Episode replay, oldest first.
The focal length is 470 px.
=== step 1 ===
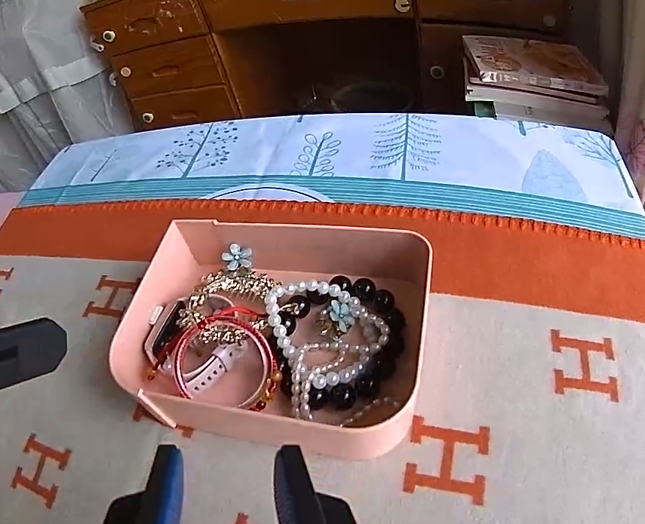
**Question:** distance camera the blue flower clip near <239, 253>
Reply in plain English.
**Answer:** It's 31.3 cm away.

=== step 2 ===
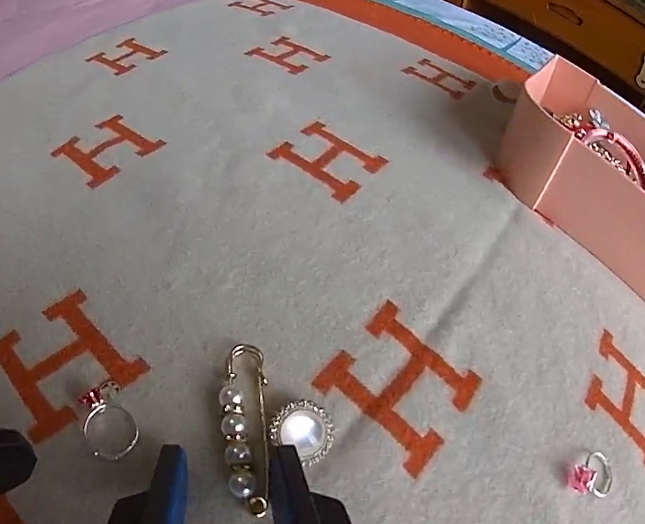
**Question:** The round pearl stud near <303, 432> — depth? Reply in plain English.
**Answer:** About 12.6 cm.

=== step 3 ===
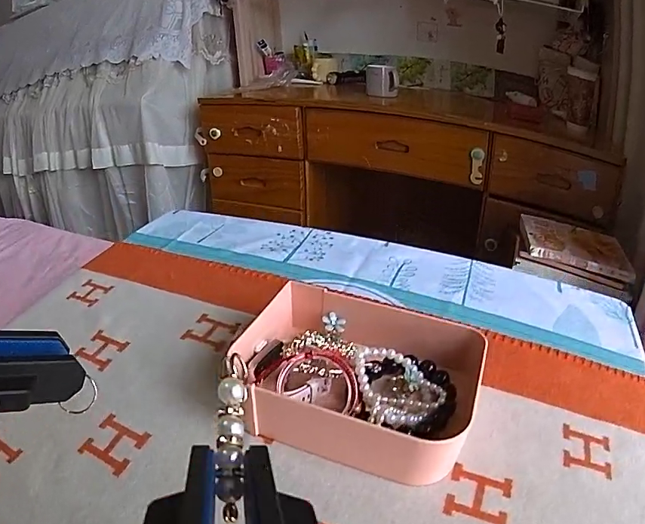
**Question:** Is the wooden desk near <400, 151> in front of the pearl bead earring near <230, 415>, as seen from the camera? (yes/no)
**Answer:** No

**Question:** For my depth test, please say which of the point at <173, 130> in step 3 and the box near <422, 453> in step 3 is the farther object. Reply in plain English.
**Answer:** My answer is the point at <173, 130> in step 3.

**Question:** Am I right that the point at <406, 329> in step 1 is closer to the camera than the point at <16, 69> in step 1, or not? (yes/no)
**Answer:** Yes

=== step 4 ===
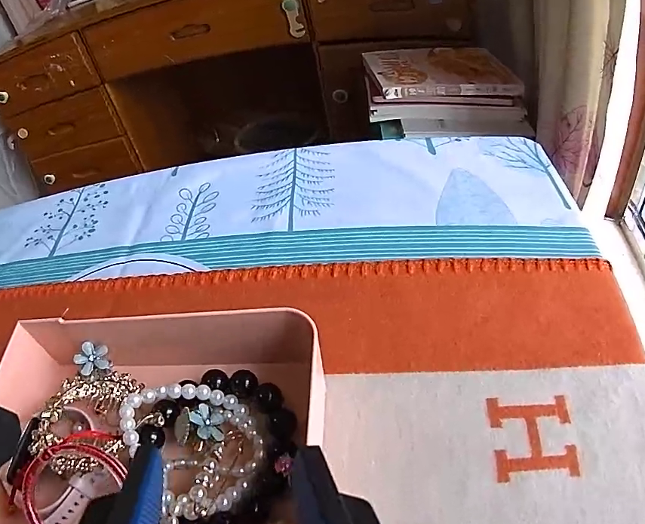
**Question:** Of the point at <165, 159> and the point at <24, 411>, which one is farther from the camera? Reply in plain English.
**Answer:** That would be the point at <165, 159>.

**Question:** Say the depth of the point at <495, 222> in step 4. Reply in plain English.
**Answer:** Looks like 30.7 cm.

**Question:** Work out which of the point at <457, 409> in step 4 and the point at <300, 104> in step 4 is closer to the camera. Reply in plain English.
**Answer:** That's the point at <457, 409> in step 4.

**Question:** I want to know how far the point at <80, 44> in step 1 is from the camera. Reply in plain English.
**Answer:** Somewhere near 111.9 cm.

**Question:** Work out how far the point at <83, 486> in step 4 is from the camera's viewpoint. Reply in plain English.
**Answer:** Maybe 18.3 cm.

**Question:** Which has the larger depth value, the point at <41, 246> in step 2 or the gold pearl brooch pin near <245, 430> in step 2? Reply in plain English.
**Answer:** I'd go with the point at <41, 246> in step 2.

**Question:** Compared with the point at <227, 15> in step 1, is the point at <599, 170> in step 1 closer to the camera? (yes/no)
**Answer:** Yes

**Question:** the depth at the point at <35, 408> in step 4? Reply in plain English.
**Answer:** 22.3 cm or so.

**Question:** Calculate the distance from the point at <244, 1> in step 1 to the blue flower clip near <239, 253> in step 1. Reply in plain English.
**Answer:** Close to 89.7 cm.

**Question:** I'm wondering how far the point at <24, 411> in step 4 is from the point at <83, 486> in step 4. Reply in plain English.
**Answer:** That's roughly 6.8 cm.

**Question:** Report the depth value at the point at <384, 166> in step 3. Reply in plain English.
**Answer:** It's roughly 119.2 cm from the lens.

